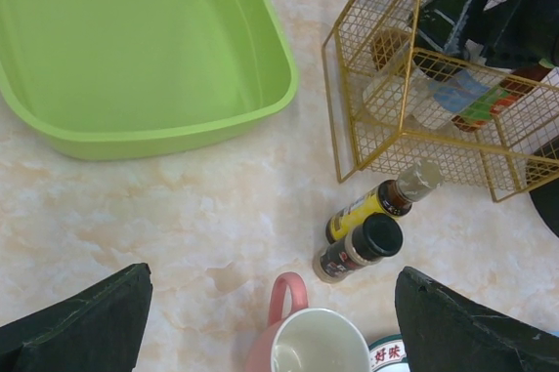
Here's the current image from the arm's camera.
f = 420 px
- If the left and right halves of the photo were swapped, would the yellow-capped bottle at (390,198) end up in the left half?
- Yes.
- Reading the photo row by row from the bottom, which of the yellow-capped bottle at (390,198) or the mug would you reach first?
- The mug.
